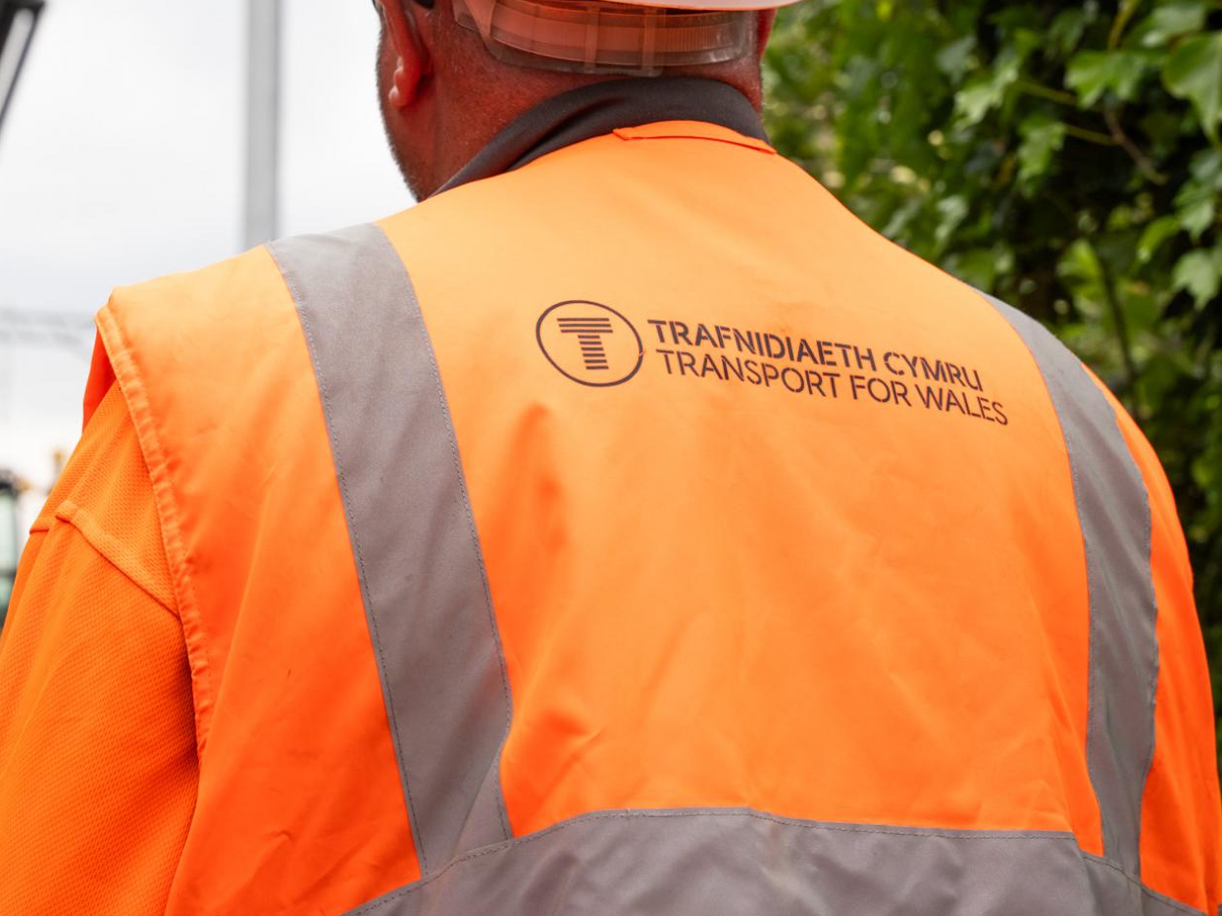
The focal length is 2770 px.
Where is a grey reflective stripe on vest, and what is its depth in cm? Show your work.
Location: (410, 535)
Edges: (345, 229), (469, 847)
Apparent size = √((469 − 345)² + (847 − 229)²) = 630 px
Physical size ≈ 28.0 cm
Depth = focal length × physical size / apparent size = 2770 × 28.0 / 630 = 123.1 cm
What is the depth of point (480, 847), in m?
1.210
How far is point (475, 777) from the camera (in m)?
1.227
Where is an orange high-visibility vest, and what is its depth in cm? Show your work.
Location: (645, 681)
Edges: (86, 622), (1204, 710)
Apparent size = √((1204 − 86)² + (710 − 622)²) = 1121 px
Physical size ≈ 50.0 cm
Depth = focal length × physical size / apparent size = 2770 × 50.0 / 1121 = 123.6 cm
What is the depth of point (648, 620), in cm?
121.2
